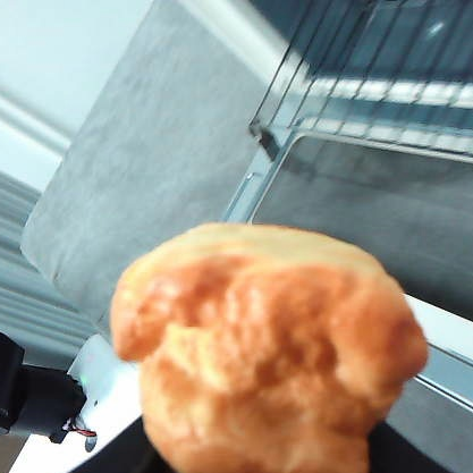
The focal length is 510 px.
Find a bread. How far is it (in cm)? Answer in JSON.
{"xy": [276, 340], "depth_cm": 7.2}
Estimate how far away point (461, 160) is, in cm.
35.5
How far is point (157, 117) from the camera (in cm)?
67.8
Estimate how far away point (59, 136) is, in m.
1.380
